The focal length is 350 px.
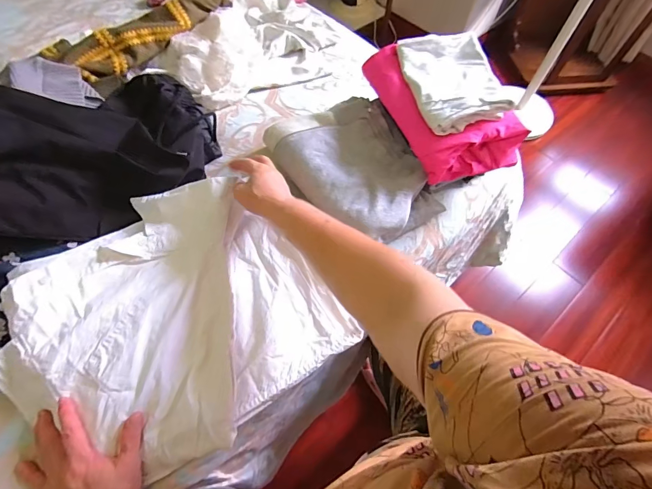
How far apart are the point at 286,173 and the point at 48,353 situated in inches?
17.21

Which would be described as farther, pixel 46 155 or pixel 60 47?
pixel 60 47

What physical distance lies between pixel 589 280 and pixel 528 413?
148.9 centimetres

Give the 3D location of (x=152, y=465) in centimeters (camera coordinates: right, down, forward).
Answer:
(-22.2, 28.3, 45.1)

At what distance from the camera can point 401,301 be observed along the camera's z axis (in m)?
0.35

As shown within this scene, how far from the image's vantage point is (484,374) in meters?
0.23

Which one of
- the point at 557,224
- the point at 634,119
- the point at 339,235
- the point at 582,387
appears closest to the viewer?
the point at 582,387

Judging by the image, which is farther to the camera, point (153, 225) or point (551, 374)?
point (153, 225)

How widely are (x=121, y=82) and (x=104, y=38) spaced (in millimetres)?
107

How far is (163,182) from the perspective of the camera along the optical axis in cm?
59.8

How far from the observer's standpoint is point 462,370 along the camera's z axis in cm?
23.9

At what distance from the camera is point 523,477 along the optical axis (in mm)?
162

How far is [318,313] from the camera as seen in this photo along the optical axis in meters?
0.54

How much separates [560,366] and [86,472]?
503mm

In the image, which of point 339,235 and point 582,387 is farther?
point 339,235

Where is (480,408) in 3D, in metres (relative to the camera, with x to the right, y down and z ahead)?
(0.094, 0.100, 0.214)

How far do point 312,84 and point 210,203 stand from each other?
42.6cm

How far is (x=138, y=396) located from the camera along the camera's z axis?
0.45m

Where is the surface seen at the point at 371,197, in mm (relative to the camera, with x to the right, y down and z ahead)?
(73, -77, 571)

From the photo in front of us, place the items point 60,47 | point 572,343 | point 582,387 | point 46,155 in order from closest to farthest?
point 582,387, point 46,155, point 60,47, point 572,343

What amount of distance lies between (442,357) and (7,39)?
3.867 ft

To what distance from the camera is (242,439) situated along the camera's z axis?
1.795 ft

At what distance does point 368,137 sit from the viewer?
654mm
